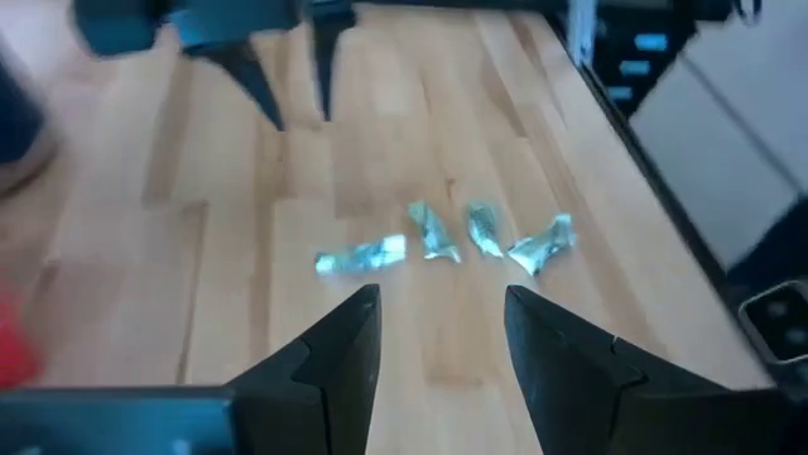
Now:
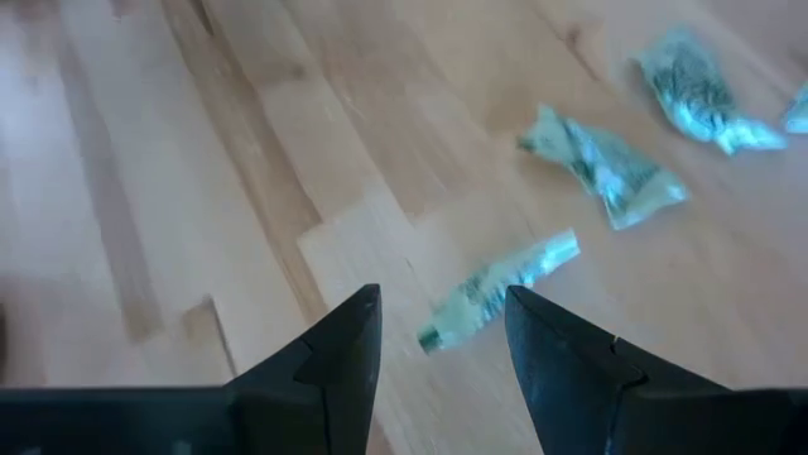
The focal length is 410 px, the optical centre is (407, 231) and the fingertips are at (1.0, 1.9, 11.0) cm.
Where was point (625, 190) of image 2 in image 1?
[436, 245]
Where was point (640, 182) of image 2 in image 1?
[443, 246]
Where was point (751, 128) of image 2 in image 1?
[494, 244]
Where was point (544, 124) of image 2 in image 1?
[417, 204]
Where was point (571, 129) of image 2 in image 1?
[427, 211]
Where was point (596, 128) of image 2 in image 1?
[439, 219]
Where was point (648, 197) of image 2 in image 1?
[443, 252]
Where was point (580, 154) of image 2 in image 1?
[425, 223]
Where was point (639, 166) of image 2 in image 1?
[447, 240]
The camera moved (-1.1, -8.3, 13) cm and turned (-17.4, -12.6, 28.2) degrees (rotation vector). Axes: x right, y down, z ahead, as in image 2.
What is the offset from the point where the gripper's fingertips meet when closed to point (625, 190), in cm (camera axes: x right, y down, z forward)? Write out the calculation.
Match in image 1: (436, 245)
Lens distortion: small
Without the rotation = (436, 245) rotated by (17.4, 12.6, -28.2) degrees = (501, 80)
Disparity in x = 501 - 625 = -124 px
Pixels from centre = 501 - 407 = 94 px
Depth = (focal length · move right - pixels from centre · move ahead) / disparity = (410 · (-1.1) - 94 · 13) / (-124) = (-451 - 1222) / (-124) = -1673 / (-124) = 13.5 cm
Right of the camera = (x - centre x) · depth / focal length = (625 - 407) · 13.5 / 410 = 7.2 cm
Down from the camera = (y - centre y) · depth / focal length = (190 - 231) · 13.5 / 410 = -1.4 cm
Offset = (right, down, depth) - fingertips = (7.2, -1.4, 13.5) - (1.0, 1.9, 11.0) = (6.2, -3.3, 2.5) cm
Between the fingers? no
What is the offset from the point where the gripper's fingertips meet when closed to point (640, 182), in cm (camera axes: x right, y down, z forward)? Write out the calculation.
Match in image 1: (443, 246)
Lens distortion: small
Without the rotation = (443, 246) rotated by (17.4, 12.6, -28.2) degrees = (509, 77)
Disparity in x = 509 - 640 = -131 px
Pixels from centre = 509 - 407 = 102 px
Depth = (focal length · move right - pixels from centre · move ahead) / disparity = (410 · (-1.1) - 102 · 13) / (-131) = (-451 - 1326) / (-131) = -1777 / (-131) = 13.6 cm
Right of the camera = (x - centre x) · depth / focal length = (640 - 407) · 13.6 / 410 = 7.7 cm
Down from the camera = (y - centre y) · depth / focal length = (182 - 231) · 13.6 / 410 = -1.6 cm
Offset = (right, down, depth) - fingertips = (7.7, -1.6, 13.6) - (1.0, 1.9, 11.0) = (6.7, -3.5, 2.6) cm
Between the fingers? no
